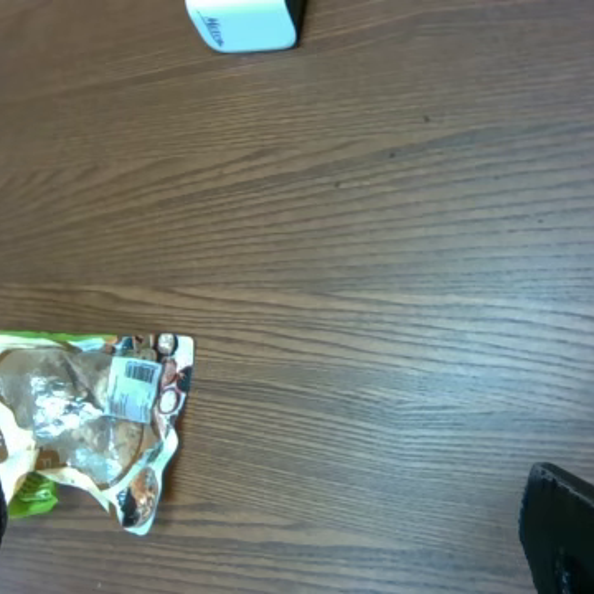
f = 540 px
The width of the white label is 0.037 meters.
